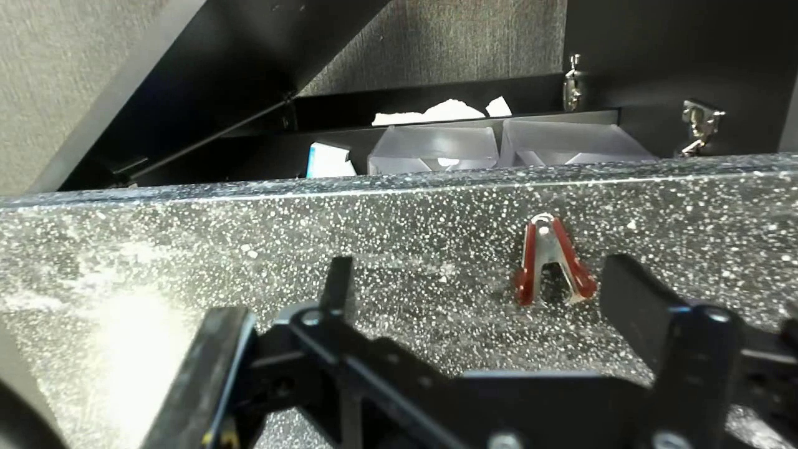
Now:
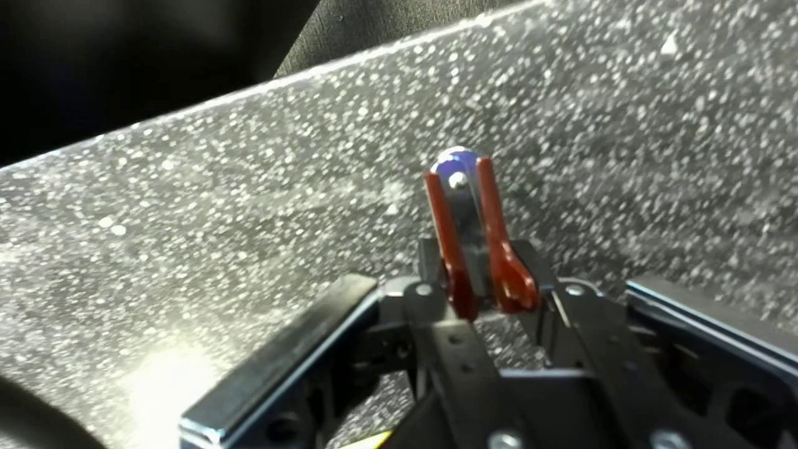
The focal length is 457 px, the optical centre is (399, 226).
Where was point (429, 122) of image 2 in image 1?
[481, 234]
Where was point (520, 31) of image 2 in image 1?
[549, 198]
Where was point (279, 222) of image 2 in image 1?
[366, 271]
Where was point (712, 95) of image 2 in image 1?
[652, 257]
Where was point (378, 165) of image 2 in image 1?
[442, 252]
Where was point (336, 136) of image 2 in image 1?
[420, 229]
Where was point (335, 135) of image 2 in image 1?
[419, 229]
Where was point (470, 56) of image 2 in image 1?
[516, 204]
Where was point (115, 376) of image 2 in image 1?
hidden
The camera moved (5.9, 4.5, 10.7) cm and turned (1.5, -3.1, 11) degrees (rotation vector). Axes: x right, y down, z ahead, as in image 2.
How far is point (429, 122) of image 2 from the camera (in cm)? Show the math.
Match in image 1: (481, 234)
Lens distortion: small
Without the rotation = (481, 234) rotated by (-1.5, 3.1, -11) degrees = (508, 228)
Shift in y = 228 - 122 = 106 px
Pixels from centre = 228 - 226 = 2 px
Depth = (focal length · move down - pixels from centre · move ahead) / shift = (457 · 4.5 - 2 · 10.7) / 106 = (2056.5 - 21.4) / 106 = 2035.1 / 106 = 19.2 cm
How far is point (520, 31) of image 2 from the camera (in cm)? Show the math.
Match in image 1: (549, 198)
Lens distortion: small
Without the rotation = (549, 198) rotated by (-1.5, 3.1, -11) degrees = (569, 179)
Shift in y = 179 - 31 = 148 px
Pixels from centre = 179 - 226 = -47 px
Depth = (focal length · move down - pixels from centre · move ahead) / shift = (457 · 4.5 - (-47) · 10.7) / 148 = (2056.5 - (-502.9)) / 148 = 2559.4 / 148 = 17.3 cm
